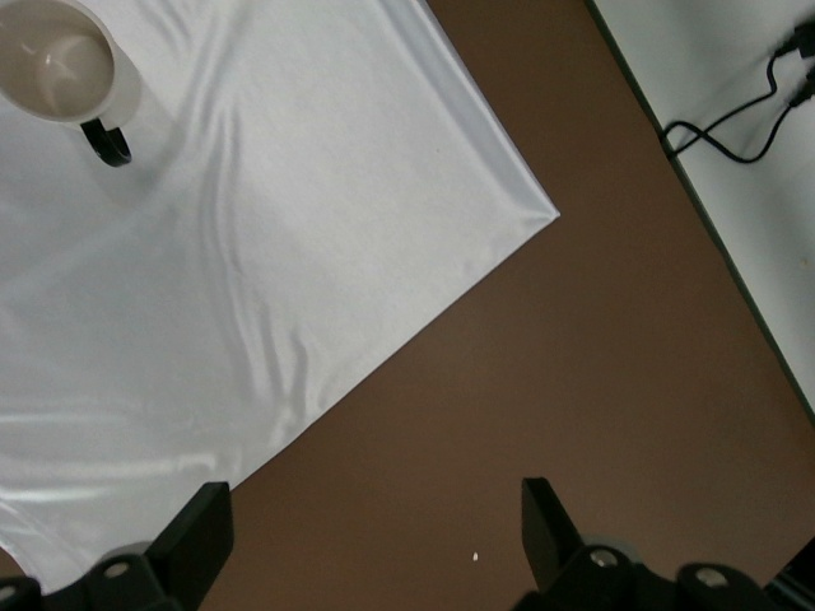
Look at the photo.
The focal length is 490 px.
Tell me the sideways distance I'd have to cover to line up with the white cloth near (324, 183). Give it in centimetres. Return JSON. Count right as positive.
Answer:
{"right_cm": -7.8}
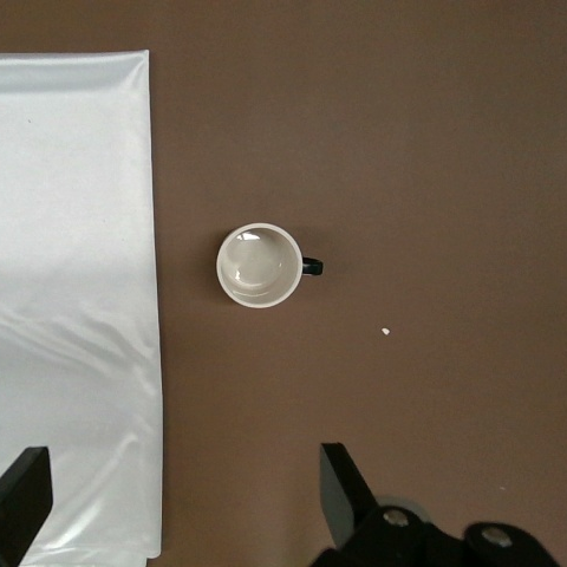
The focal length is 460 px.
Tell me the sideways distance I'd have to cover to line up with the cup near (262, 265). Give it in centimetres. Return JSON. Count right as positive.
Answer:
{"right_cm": 7.4}
